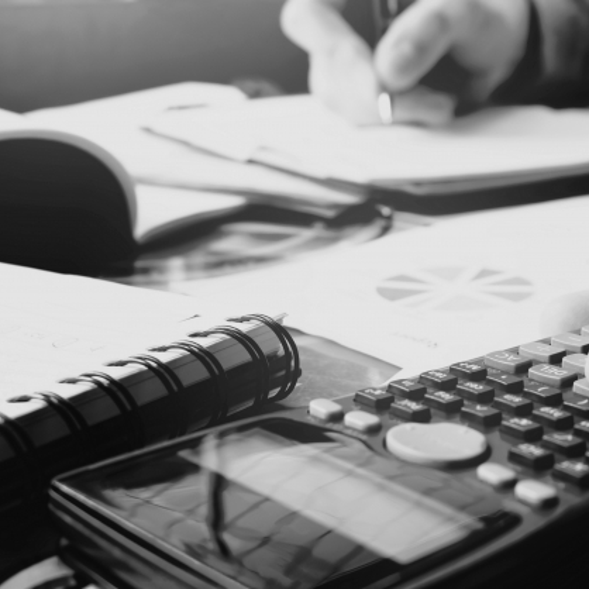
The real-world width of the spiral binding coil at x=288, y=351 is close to 18 millimeters.
